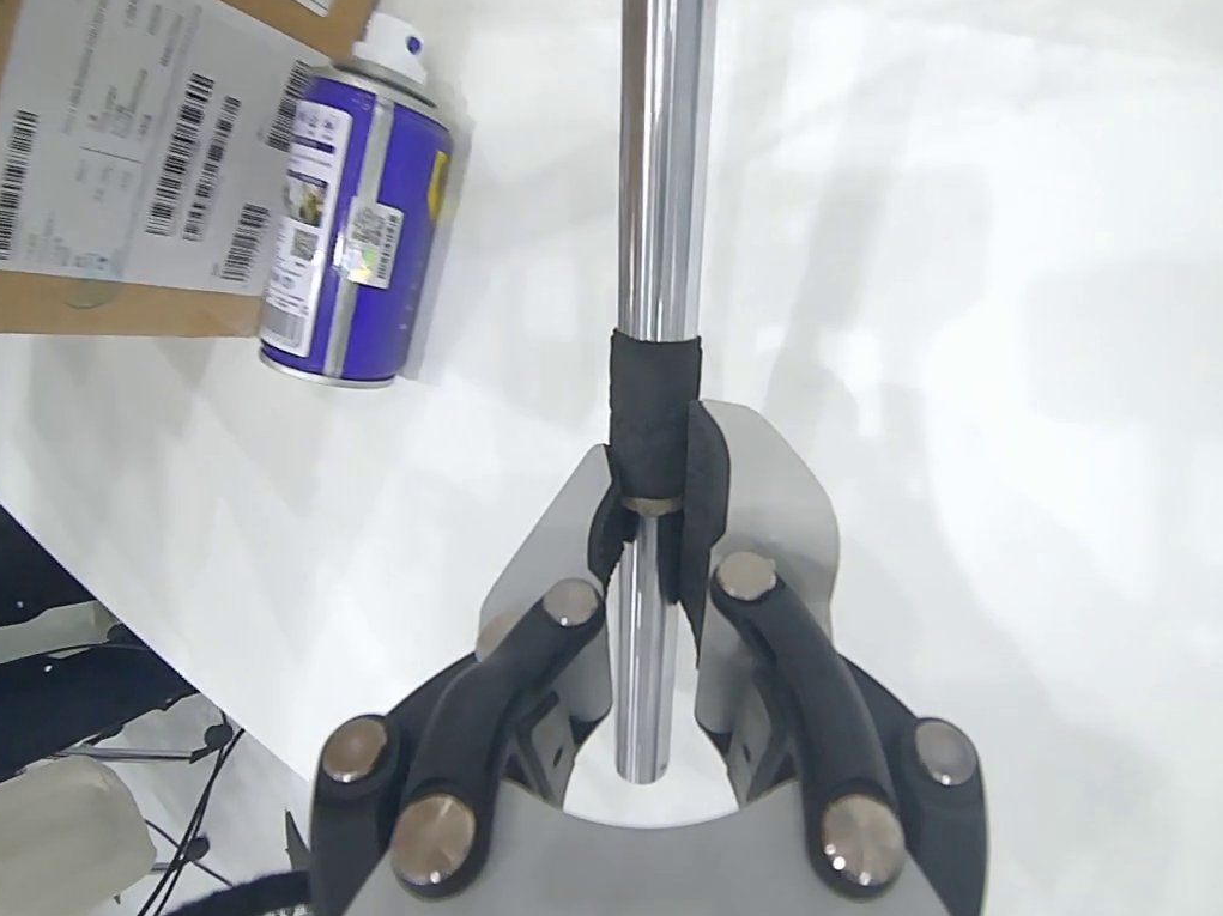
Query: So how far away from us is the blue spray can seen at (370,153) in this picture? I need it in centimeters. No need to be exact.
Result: Approximately 18 centimeters.
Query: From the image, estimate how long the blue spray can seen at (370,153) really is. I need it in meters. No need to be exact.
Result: Approximately 0.13 meters.
